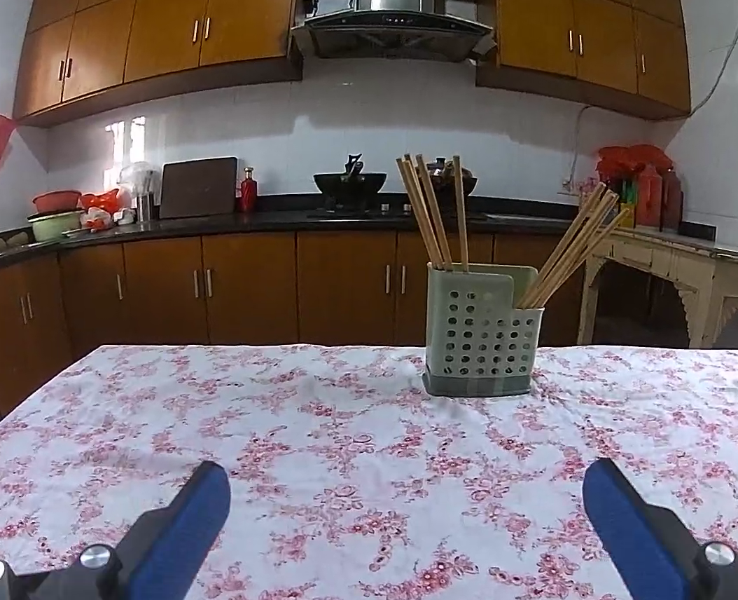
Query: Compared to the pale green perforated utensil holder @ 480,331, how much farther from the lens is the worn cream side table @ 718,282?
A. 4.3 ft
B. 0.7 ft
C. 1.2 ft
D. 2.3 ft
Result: C
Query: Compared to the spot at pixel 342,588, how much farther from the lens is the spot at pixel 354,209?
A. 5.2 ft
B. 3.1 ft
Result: A
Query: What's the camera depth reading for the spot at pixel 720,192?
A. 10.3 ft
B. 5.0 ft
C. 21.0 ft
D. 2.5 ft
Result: B
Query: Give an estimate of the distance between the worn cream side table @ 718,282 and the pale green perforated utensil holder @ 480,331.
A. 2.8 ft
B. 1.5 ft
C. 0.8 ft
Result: A
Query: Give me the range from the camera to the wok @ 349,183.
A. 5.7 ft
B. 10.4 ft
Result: A
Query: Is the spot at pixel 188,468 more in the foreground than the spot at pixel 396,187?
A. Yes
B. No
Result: A
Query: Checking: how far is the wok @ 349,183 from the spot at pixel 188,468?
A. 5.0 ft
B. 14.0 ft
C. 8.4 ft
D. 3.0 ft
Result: A
